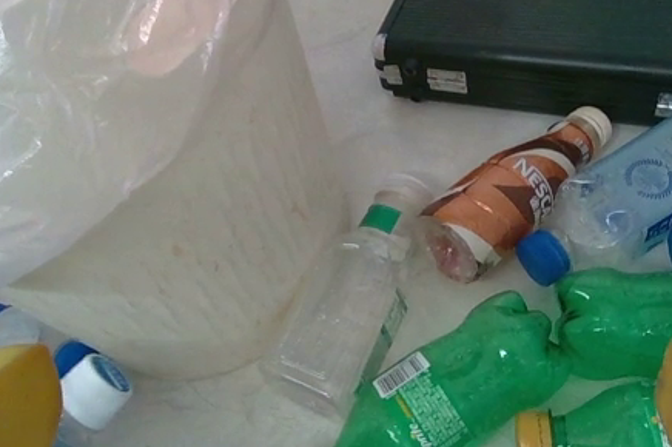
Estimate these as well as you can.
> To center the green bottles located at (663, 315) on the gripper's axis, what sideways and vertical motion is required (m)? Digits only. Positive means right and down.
(0.161, 0.142)
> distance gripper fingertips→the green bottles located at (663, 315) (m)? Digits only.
0.276
